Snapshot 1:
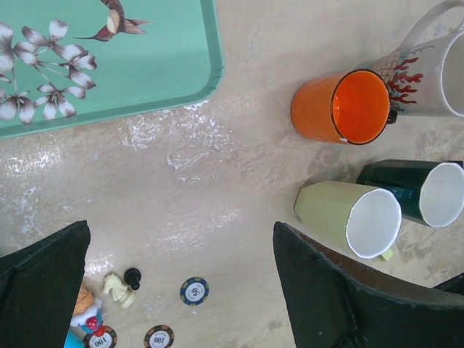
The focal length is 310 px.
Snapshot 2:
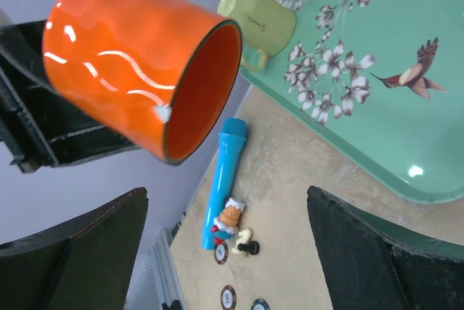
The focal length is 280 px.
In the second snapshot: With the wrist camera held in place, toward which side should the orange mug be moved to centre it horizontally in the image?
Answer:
right
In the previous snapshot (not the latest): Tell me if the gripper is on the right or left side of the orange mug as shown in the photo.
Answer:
left
